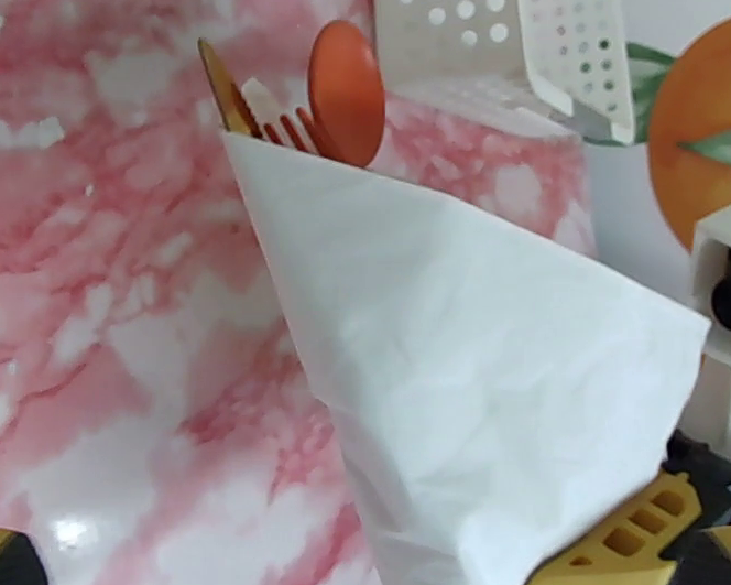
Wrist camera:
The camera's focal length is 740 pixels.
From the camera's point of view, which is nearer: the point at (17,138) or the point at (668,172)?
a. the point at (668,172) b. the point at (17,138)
b.
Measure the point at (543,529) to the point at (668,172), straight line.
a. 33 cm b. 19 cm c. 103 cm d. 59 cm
d.
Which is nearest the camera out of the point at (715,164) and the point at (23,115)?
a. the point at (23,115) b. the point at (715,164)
a.
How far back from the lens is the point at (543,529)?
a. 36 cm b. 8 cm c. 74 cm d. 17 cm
d.
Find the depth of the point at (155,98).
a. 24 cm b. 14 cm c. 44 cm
a.
